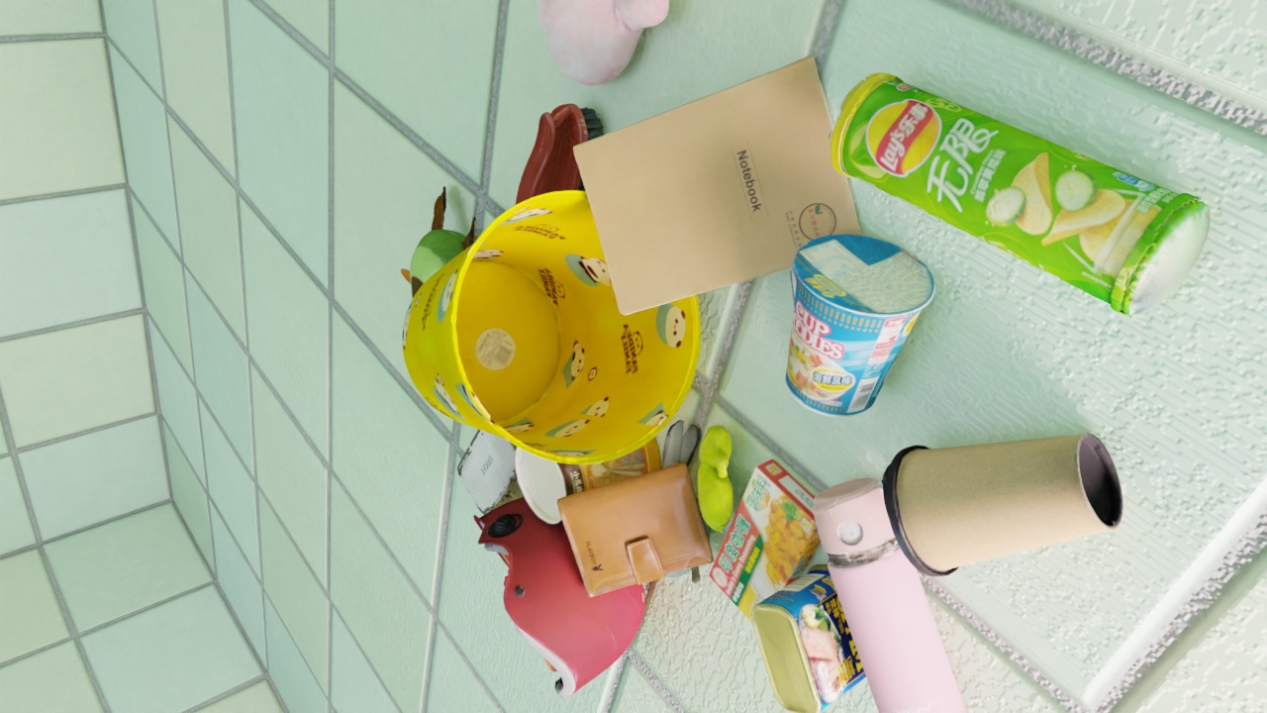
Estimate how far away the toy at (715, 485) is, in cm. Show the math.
Edges: (715, 425), (715, 531)
Physical span ≈ 9.9 cm
Apparent span = 531 − 425 = 106 px
Focal length ≈ 910 px
Distance from the camera = focal length × physical span ÷ apparent span = 910 × 9.9 ÷ 106 = 85.0 cm
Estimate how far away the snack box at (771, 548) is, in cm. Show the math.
Edges: (801, 482), (742, 613)
Physical span ≈ 13.1 cm
Apparent span = √((801 − 742)² + (613 − 482)²) = 144 px
Distance from the camera = focal length × physical span ÷ apparent span = 910 × 13.1 ÷ 144 = 82.8 cm
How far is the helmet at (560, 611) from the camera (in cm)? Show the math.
Edges: (507, 501), (611, 665)
Physical span ≈ 21.6 cm
Apparent span = √((611 − 507)² + (665 − 501)²) = 194 px
Distance from the camera = focal length × physical span ÷ apparent span = 910 × 21.6 ÷ 194 = 101.3 cm
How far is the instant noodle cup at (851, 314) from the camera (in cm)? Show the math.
Edges: (857, 234), (857, 414)
Physical span ≈ 13.1 cm
Apparent span = 414 − 234 = 180 px
Distance from the camera = focal length × physical span ÷ apparent span = 910 × 13.1 ÷ 180 = 66.2 cm
